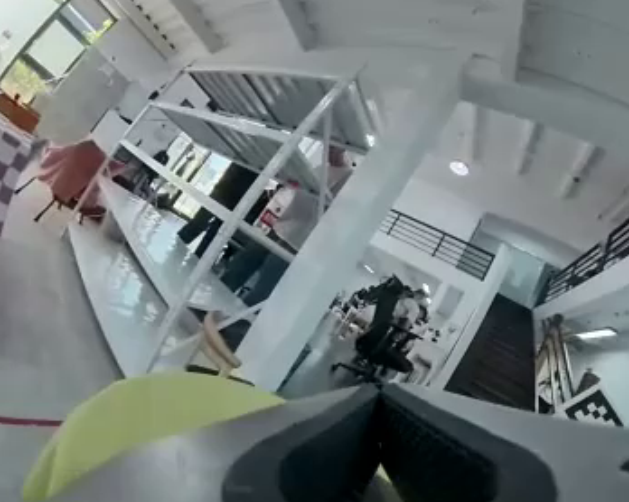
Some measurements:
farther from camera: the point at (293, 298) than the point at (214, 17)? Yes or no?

no

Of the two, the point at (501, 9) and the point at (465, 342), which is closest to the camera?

the point at (501, 9)

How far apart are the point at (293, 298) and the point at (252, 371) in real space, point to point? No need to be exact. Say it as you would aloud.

forty-three centimetres

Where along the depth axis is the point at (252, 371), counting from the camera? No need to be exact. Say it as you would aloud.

one hundred thirty-five centimetres

